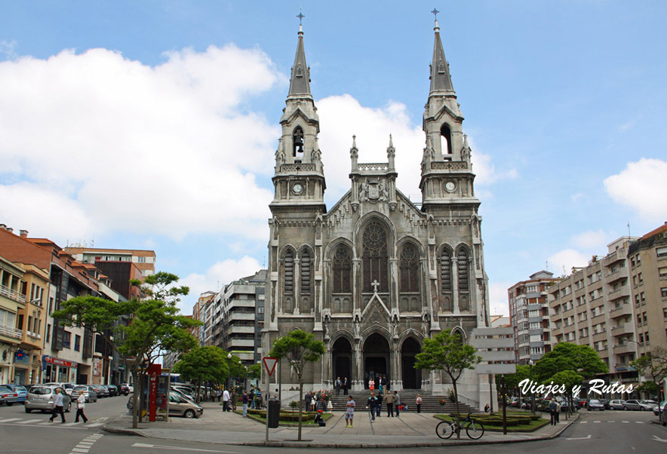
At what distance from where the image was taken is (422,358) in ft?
129

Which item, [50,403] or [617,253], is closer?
[50,403]

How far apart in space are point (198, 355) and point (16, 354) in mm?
15503

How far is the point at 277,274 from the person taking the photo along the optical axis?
54.3 m

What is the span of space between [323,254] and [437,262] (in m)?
9.49

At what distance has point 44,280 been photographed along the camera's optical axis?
57.9m

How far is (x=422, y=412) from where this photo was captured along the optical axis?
4550cm

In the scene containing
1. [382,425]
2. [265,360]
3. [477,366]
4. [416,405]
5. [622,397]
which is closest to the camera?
[265,360]

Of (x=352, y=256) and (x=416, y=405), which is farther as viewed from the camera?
(x=352, y=256)

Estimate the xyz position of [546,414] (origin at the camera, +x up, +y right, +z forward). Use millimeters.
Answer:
(-15509, 17631, 54438)

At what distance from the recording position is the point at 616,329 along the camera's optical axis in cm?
7788

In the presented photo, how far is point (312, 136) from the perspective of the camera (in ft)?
194

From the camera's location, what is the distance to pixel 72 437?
21.7 m

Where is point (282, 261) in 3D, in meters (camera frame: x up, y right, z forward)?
(-2.88, -4.27, 55.16)

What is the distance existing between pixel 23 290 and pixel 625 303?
63.8 m

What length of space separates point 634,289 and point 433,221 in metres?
33.2

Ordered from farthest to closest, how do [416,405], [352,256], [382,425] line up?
[352,256], [416,405], [382,425]

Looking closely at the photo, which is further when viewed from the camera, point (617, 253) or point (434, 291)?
point (617, 253)

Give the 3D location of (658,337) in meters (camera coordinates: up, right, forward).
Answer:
(-11.57, 33.99, 68.88)

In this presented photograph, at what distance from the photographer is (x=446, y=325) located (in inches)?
2076

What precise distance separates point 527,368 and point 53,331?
48.3m

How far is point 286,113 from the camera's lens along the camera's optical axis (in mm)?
60531

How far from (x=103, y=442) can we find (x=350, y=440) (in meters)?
8.61
